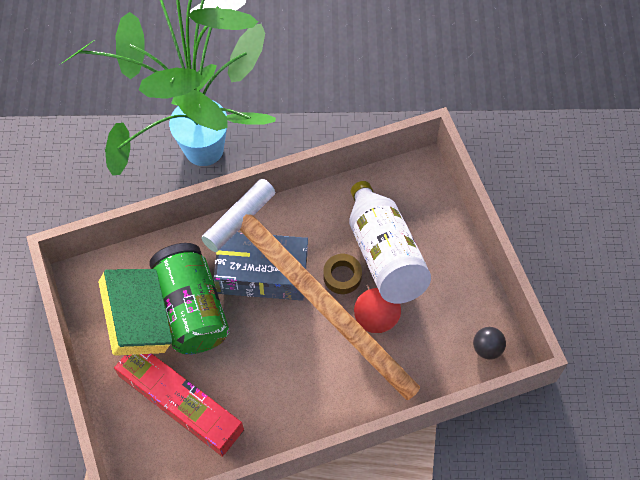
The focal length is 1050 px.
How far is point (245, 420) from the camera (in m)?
1.362
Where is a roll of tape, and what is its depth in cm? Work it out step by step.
Location: (348, 263)
Edges: (342, 254), (342, 293)
Size in pixels = 293 - 254 = 39 px
Real size ≈ 5.5 cm
Depth = focal length · real size / size in pixels = 1050 · 5.5 / 39 = 148.1 cm
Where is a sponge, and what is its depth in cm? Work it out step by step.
Location: (134, 311)
Edges: (127, 269), (143, 353)
Size in pixels = √((143 - 127)² + (353 - 269)²) = 86 px
Real size ≈ 11.3 cm
Depth = focal length · real size / size in pixels = 1050 · 11.3 / 86 = 138.0 cm
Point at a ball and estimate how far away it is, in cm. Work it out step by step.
Location: (489, 343)
Edges: (473, 343), (505, 343)
Size in pixels = 505 - 473 = 32 px
Real size ≈ 4.1 cm
Depth = focal length · real size / size in pixels = 1050 · 4.1 / 32 = 134.5 cm
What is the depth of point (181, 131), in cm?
146.9
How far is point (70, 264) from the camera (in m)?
1.458
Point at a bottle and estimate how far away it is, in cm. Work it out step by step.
Location: (387, 246)
Edges: (362, 252), (408, 229)
Size in pixels = √((408 - 362)² + (252 - 229)²) = 51 px
Real size ≈ 6.8 cm
Depth = focal length · real size / size in pixels = 1050 · 6.8 / 51 = 140.0 cm
